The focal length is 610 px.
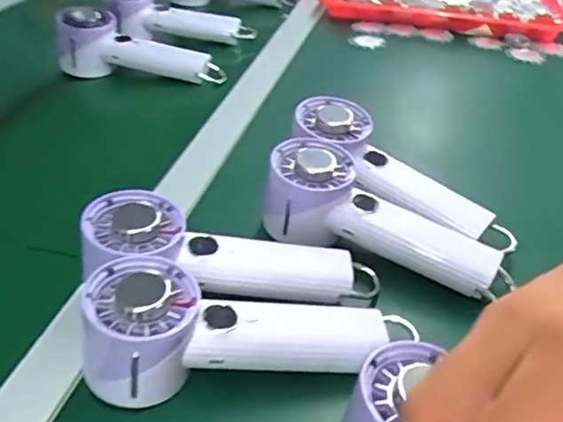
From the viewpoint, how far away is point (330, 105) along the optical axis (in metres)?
0.505

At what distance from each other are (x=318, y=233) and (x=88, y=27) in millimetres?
385

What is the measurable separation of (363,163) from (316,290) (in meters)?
0.130

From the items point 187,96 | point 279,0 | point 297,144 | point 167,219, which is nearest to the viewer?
point 167,219

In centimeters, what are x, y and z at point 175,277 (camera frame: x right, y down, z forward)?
(-6.3, 3.9, 35.7)

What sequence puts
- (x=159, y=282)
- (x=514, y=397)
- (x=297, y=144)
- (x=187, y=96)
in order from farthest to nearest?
1. (x=187, y=96)
2. (x=297, y=144)
3. (x=159, y=282)
4. (x=514, y=397)

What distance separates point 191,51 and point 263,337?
42.6 centimetres

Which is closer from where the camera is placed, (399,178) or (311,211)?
(311,211)

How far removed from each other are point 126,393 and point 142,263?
74 millimetres

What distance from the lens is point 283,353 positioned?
1.168 feet

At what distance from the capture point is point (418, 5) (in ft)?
2.663

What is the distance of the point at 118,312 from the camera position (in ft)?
1.072

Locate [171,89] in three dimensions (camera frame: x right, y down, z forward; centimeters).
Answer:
(-12.5, -13.8, 68.7)

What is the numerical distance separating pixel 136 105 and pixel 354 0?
1.167 feet

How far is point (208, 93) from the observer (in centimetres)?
69.3

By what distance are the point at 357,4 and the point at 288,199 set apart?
49.8cm

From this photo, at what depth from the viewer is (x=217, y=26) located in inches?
30.21

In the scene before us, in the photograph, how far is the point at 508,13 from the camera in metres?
0.775

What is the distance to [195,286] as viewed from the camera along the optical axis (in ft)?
1.171

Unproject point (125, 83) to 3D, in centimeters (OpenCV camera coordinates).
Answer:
(-17.6, -14.4, 68.1)

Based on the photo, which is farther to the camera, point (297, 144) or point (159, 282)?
point (297, 144)

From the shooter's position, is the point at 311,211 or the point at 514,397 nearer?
the point at 514,397

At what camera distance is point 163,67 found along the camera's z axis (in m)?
0.689
